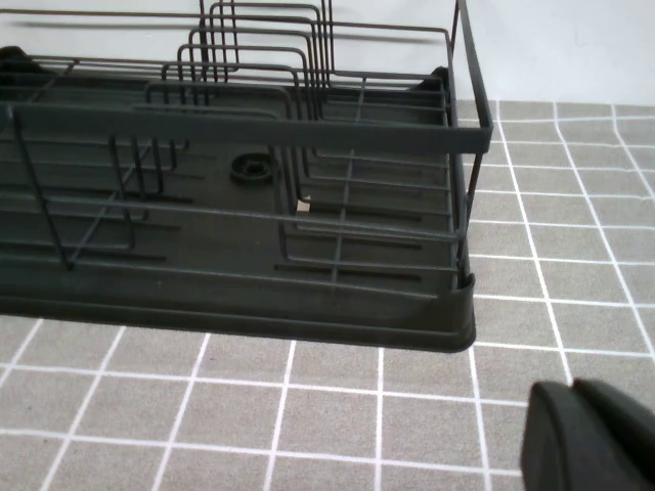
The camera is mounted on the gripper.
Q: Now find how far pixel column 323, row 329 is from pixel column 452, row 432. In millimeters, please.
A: 93
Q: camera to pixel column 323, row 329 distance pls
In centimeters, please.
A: 35.5
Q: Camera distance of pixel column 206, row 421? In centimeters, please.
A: 30.0
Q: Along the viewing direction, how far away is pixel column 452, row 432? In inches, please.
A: 11.9
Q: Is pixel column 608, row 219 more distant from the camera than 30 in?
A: No
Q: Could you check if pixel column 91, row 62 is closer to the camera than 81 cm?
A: Yes
